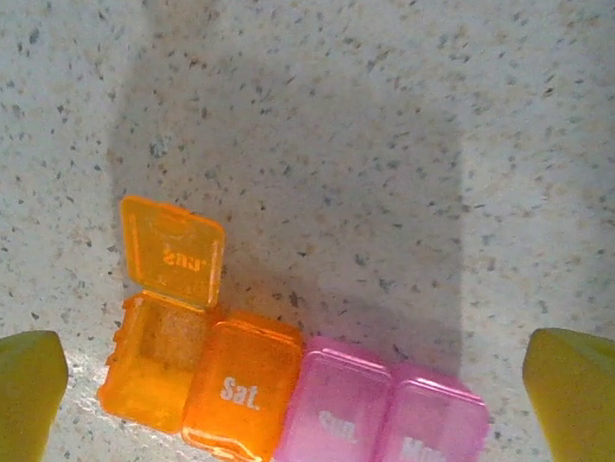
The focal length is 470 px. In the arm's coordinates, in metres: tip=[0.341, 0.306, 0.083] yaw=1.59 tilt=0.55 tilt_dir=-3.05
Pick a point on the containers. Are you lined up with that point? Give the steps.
Containers: pixel (285, 386)
Going straight down, the gripper lands at: (301, 300)
Gap right in the picture ~ -0.004 m
Gap up in the picture ~ -0.023 m
Picture right, in the arm's axes = (cos(yaw), sin(yaw)) = (cos(1.59), sin(1.59)) = (-0.019, 1.000)
Picture up, in the arm's axes = (-sin(yaw), cos(yaw)) = (-1.000, -0.019)
Move = gap right * picture right + gap up * picture up = -0.004 * (-0.019, 1.000) + (-0.023) * (-1.000, -0.019) = (0.023, -0.004) m
Target = tip + move = (0.341, 0.306) + (0.023, -0.004) = (0.364, 0.302) m
Distance to move = sqrt(0.023**2 + (-0.004)**2) = 0.023 m
Lined up (within 0.02 m)? 0.023 >= 0.02, so no
